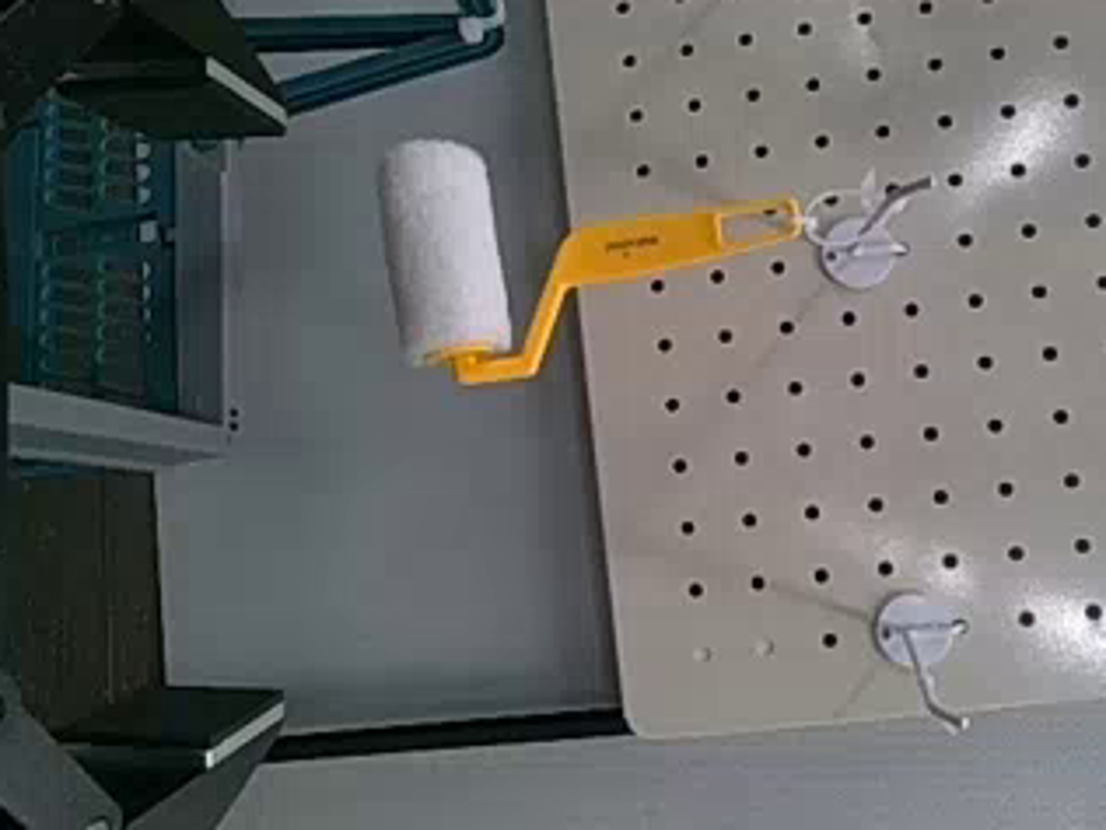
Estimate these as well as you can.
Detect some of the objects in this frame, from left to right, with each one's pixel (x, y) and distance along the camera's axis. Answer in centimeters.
- teal plastic crate: [89, 201], 28.6 cm
- yellow paint roller: [442, 257], 28.2 cm
- white hook: [859, 253], 35.0 cm
- white hook: [915, 632], 33.6 cm

